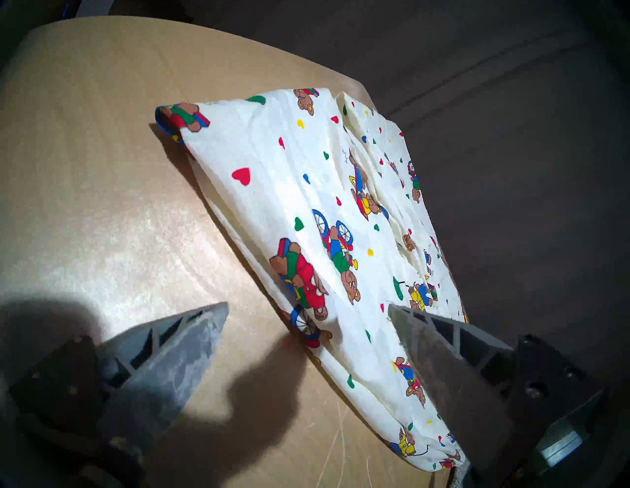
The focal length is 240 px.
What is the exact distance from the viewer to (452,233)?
0.940 m

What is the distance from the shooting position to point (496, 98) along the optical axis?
0.683m

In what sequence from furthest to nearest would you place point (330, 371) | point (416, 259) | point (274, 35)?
point (274, 35), point (416, 259), point (330, 371)

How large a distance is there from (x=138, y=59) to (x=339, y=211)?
0.189m

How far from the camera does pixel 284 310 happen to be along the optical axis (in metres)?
0.136

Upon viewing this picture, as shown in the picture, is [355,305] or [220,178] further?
[355,305]

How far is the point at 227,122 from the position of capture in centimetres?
11.8

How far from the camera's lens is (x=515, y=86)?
0.631m

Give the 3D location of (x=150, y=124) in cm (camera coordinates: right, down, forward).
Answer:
(-8.5, -6.3, 11.5)

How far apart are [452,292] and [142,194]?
0.477 metres

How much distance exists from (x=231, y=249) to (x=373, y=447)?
0.188 m

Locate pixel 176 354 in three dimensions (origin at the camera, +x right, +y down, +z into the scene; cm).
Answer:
(-4.3, 3.6, 7.2)

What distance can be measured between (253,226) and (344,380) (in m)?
0.113

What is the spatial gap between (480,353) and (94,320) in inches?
5.26

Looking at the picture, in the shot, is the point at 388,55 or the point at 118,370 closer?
the point at 118,370

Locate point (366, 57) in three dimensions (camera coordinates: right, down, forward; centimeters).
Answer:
(21.4, -69.9, 82.2)

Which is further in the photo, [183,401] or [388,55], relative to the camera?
[388,55]

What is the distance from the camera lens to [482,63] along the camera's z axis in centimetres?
65.2

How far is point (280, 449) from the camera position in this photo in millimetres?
114

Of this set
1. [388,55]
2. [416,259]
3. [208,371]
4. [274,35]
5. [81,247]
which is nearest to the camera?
[81,247]

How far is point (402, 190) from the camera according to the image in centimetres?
35.5

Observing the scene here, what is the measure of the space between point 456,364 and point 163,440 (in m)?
0.113

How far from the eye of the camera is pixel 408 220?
358mm
